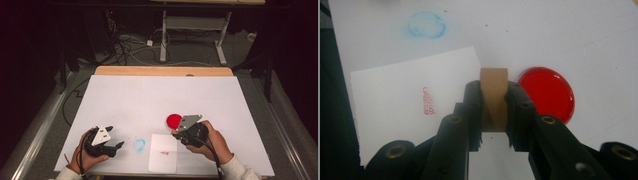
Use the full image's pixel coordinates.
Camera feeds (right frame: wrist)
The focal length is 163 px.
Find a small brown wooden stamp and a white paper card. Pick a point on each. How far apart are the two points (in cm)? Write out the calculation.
Small brown wooden stamp: pixel (493, 98), depth ≈ 9.9 cm
White paper card: pixel (394, 86), depth ≈ 18.3 cm
Difference in the image plane ≈ 10.4 cm
Depth difference = 18.3 − 9.9 = 8.4 cm
Straight-line distance = √(difference in the image plane² + depth difference²) = √(10.4² + 8.4²) = 13.4 cm
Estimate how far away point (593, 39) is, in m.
0.26
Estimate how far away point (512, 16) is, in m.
0.25
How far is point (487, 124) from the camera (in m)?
0.10
